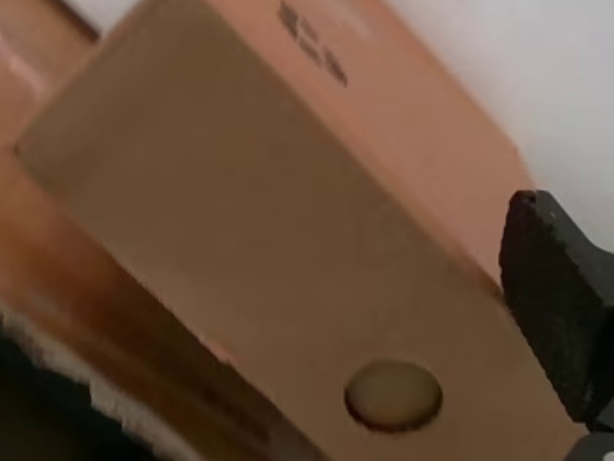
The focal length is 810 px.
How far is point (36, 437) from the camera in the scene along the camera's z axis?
505mm

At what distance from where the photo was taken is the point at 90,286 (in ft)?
0.817

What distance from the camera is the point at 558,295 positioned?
0.146 meters

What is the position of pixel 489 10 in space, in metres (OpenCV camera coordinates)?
(0.082, -0.101, 0.382)

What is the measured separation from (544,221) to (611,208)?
0.303 metres

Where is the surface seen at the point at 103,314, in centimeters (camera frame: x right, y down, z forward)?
(-6.3, 2.6, 24.7)

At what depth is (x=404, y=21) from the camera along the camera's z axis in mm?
372

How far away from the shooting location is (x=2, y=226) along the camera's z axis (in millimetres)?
232

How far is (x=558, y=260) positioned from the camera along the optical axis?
0.479 ft

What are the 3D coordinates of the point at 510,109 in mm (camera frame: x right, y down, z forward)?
(96, -59, 406)

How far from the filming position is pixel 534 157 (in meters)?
0.420

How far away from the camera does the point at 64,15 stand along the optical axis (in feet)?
1.205

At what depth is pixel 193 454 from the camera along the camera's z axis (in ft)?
0.792
